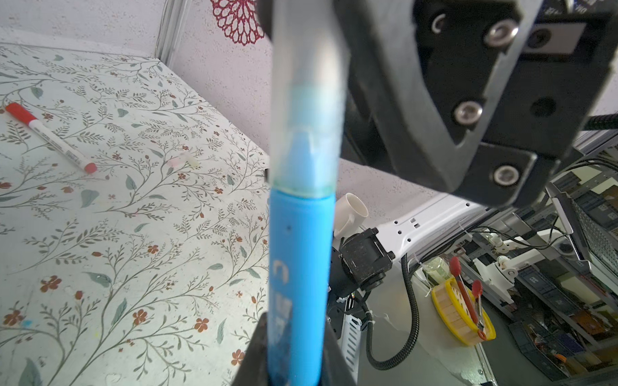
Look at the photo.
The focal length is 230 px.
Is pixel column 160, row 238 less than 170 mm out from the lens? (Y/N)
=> N
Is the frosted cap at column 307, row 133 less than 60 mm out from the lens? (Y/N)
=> Y
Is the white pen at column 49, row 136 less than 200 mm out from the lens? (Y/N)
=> N
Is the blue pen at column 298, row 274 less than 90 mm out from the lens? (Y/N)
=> Y
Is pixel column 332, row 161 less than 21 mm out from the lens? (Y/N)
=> N
